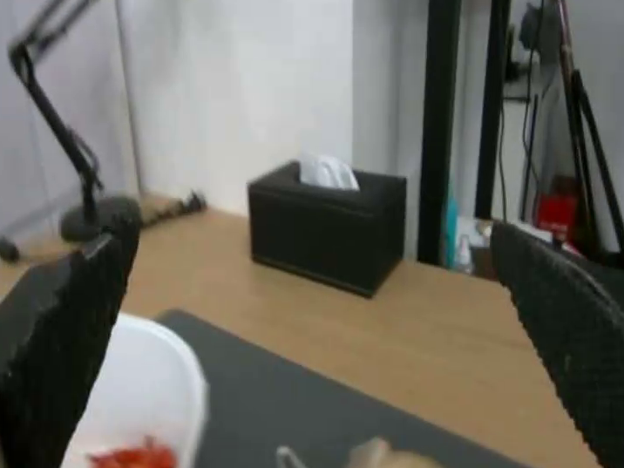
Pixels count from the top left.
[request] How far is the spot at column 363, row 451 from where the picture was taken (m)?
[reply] 0.281 m
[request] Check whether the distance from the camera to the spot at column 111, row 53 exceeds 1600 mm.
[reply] no
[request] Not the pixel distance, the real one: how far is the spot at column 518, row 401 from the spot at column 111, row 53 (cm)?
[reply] 83.8 cm
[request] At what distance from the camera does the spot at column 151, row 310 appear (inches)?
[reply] 21.6 in
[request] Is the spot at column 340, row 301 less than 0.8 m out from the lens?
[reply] yes
